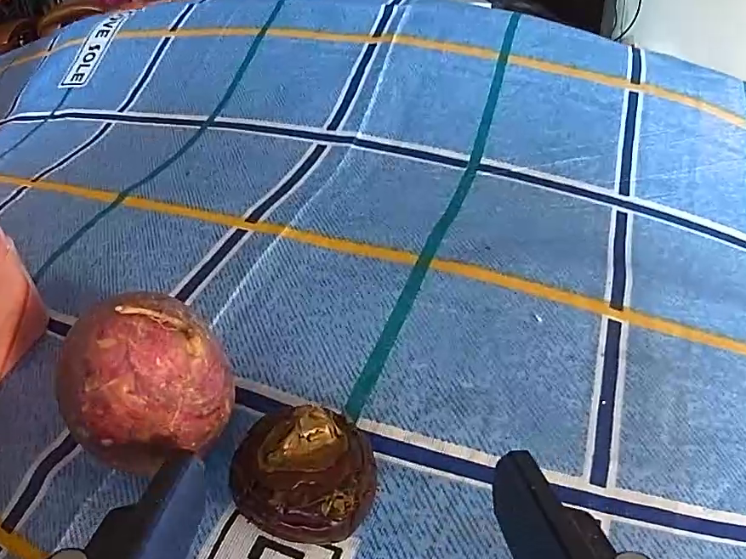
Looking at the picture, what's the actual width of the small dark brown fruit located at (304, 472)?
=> 0.04 m
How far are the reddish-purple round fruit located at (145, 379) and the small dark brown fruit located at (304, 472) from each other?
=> 0.04 m
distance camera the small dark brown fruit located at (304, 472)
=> 0.12 m
